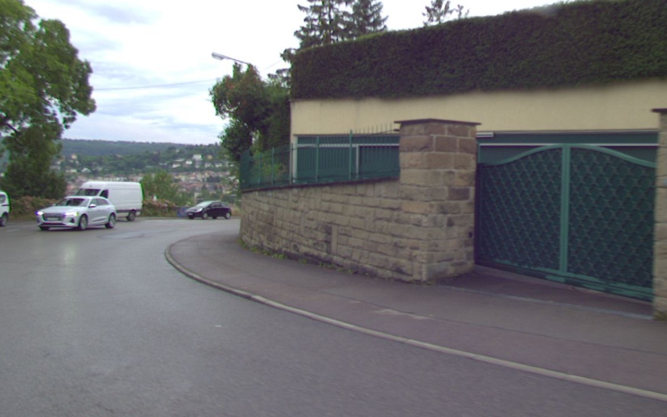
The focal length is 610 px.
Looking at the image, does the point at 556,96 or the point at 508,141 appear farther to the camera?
the point at 508,141

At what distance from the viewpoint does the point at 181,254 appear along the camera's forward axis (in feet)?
76.0

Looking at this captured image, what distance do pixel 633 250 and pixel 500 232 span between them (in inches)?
101

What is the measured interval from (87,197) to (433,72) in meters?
32.3

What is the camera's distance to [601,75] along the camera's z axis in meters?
12.1

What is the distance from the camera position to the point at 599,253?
8.64 meters

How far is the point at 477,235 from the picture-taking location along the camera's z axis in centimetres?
1051

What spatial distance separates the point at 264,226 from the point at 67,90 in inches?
920

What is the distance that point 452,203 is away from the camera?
10.3 m

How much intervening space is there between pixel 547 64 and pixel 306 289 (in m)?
6.98

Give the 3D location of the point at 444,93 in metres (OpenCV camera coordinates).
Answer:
(2.76, -2.79, 14.93)

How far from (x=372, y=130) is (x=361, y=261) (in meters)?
5.86

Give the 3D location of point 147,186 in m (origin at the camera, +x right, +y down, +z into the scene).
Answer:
(-20.58, -2.46, 70.94)

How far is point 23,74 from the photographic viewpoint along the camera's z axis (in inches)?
1484

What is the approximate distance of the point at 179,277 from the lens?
49.7ft

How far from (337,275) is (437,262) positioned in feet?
10.00

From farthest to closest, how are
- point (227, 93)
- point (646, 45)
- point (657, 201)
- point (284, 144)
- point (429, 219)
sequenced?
point (227, 93) → point (284, 144) → point (646, 45) → point (429, 219) → point (657, 201)

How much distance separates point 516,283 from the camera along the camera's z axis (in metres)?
10.4

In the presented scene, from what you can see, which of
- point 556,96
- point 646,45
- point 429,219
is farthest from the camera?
point 556,96

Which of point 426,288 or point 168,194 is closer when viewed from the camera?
point 426,288

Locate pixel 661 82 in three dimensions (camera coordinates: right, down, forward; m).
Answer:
(6.45, -2.39, 11.38)

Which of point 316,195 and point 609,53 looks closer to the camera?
point 609,53

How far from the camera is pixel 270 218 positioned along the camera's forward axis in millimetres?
16738
